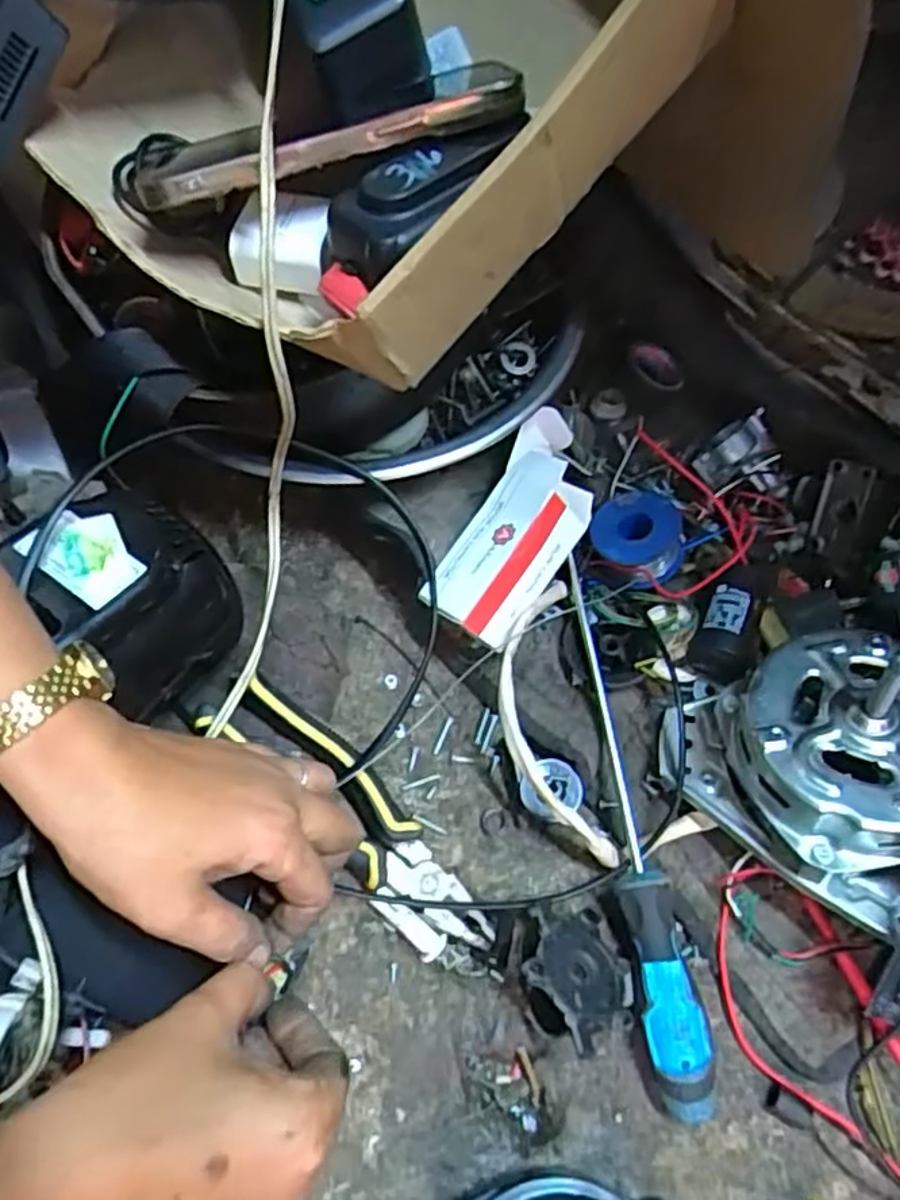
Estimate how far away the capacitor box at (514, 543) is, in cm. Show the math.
Opposite edges: (567, 423), (449, 620)
True span ≈ 13.4 cm
Span in pixels = √((567 − 449)² + (620 − 423)²) = 230 px
Focal length ≈ 800 px
Depth = focal length × true span ÷ span in pixels = 800 × 13.4 ÷ 230 = 46.6 cm
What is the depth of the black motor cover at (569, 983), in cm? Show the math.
Opposite edges: (539, 932), (630, 1009)
True span ≈ 5.9 cm
Span in pixels = √((630 − 539)² + (1009 − 932)²) = 119 px
Depth = focal length × true span ÷ span in pixels = 800 × 5.9 ÷ 119 = 39.7 cm
